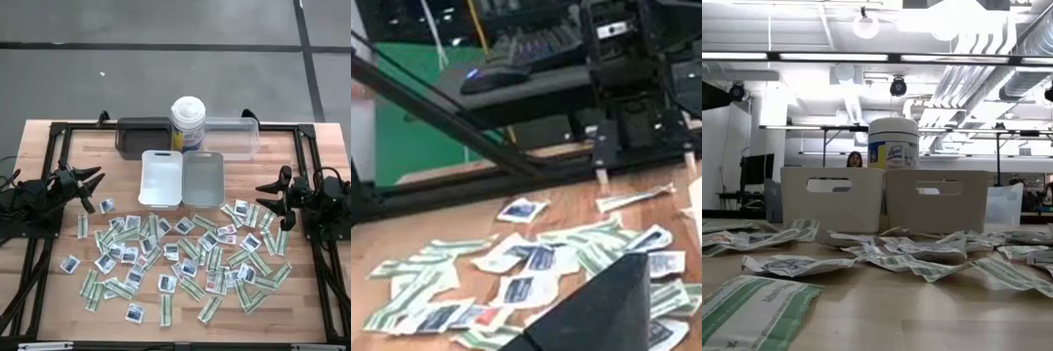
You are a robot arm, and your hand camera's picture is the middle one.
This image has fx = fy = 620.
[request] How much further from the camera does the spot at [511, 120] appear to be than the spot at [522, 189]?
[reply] about 0.289 m
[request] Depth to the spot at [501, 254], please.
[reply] about 0.619 m
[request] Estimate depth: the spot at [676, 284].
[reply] about 0.466 m
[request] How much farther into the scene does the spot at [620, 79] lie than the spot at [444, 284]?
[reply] about 0.125 m
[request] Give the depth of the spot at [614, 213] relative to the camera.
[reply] about 0.641 m
